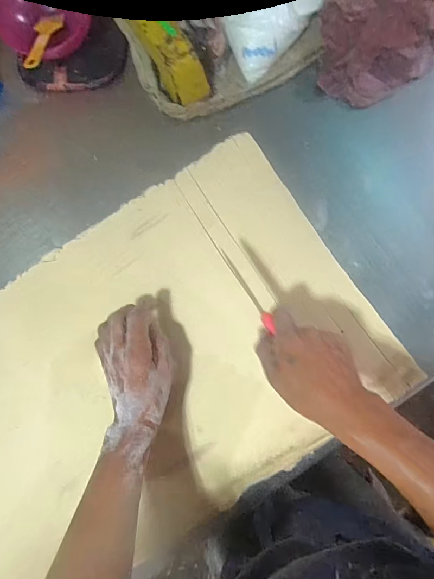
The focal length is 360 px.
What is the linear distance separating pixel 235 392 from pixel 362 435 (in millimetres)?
198

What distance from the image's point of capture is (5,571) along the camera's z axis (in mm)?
512

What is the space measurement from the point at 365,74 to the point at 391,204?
0.577 feet

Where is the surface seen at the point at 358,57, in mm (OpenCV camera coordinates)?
(186, -303, 477)

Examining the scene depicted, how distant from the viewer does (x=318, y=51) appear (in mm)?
516

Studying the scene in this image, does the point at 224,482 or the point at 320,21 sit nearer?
the point at 224,482

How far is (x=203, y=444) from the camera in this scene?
478 mm

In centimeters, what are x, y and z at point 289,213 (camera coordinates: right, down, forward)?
(10.0, -10.5, 50.1)

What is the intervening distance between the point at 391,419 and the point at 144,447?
245 millimetres

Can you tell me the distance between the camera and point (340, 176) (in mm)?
525

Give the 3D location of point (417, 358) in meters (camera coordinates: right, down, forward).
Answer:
(0.261, 0.089, 0.474)

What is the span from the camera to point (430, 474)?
0.950 feet

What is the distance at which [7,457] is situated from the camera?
513 millimetres

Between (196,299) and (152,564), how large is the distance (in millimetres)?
320

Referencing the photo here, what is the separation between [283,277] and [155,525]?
1.146ft

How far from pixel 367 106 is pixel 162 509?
0.602 meters

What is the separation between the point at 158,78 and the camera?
0.515 m

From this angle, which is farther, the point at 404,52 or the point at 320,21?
the point at 320,21

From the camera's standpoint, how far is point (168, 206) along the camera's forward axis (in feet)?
1.676

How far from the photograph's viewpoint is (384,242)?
50.0cm
